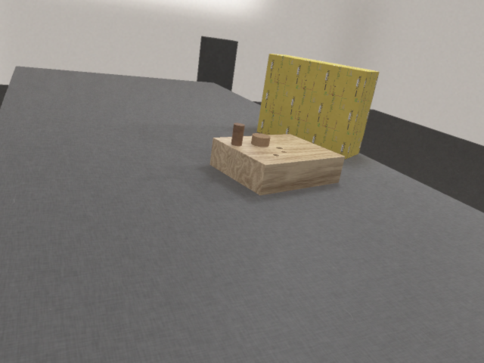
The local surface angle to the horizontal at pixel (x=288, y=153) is 1 degree.
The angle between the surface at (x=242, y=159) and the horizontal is 90 degrees.
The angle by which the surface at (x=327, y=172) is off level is 90 degrees.
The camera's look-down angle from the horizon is 20 degrees.
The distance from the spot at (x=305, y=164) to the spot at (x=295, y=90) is 12 inches.
